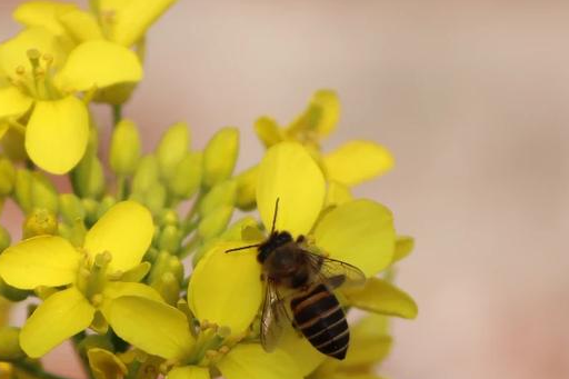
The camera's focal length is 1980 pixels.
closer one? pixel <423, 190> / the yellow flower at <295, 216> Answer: the yellow flower at <295, 216>
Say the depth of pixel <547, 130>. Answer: 250 mm
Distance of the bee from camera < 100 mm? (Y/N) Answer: N
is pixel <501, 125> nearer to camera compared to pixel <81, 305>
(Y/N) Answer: N
